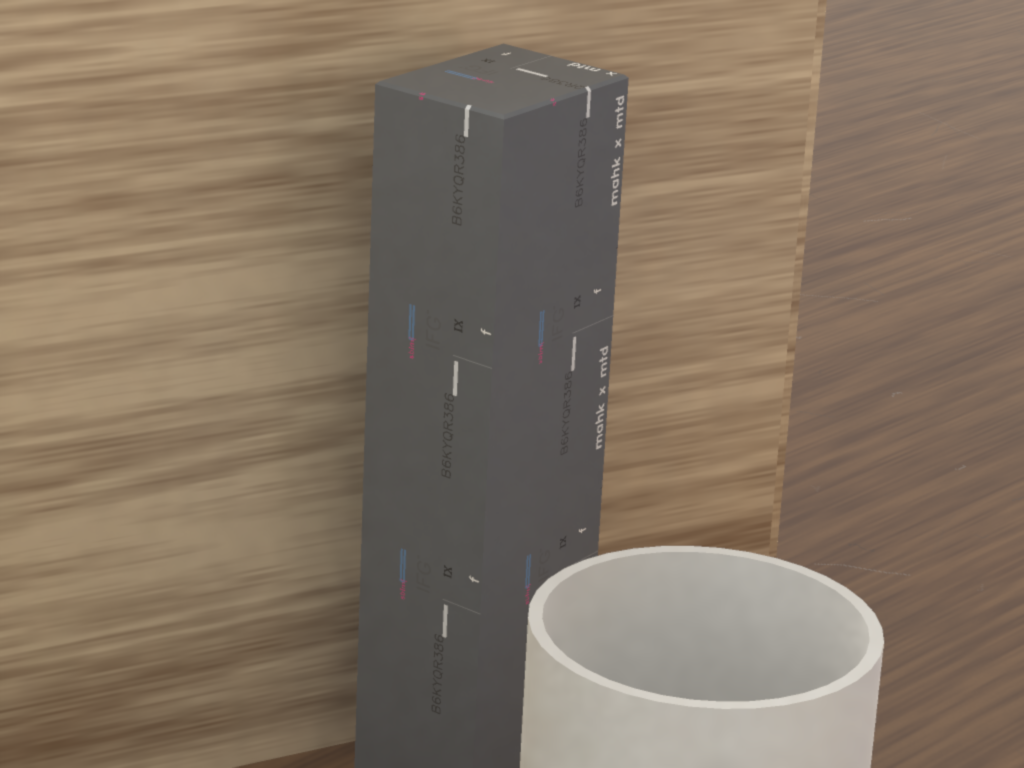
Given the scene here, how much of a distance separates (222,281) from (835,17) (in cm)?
82.8

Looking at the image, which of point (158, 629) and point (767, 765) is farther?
point (158, 629)

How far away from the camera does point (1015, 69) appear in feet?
4.586

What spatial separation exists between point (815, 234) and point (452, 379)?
1.666 ft

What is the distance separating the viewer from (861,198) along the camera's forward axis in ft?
3.948

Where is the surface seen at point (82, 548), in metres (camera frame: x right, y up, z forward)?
(-0.104, -0.040, 0.702)

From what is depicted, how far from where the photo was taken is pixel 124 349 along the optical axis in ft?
2.258

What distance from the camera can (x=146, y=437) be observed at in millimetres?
700

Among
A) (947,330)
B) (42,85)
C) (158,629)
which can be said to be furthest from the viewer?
(947,330)

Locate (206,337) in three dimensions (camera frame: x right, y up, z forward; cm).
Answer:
(-7.4, 1.1, 69.8)

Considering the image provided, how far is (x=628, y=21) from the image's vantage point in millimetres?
723

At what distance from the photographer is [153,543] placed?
71.1 centimetres

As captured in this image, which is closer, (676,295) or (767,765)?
(767,765)

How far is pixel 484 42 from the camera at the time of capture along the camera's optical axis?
706 millimetres

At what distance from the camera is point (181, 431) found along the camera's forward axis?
704 millimetres

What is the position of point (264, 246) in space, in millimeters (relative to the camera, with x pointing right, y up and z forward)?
(-59, 33, 697)

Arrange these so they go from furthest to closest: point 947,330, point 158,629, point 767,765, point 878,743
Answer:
point 947,330, point 878,743, point 158,629, point 767,765

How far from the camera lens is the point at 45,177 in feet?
2.173

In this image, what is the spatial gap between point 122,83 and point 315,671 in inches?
6.74

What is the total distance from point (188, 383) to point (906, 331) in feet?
1.397

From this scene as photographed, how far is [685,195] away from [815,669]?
0.155 metres

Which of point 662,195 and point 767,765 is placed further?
point 662,195

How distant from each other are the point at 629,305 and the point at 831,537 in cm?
16.9
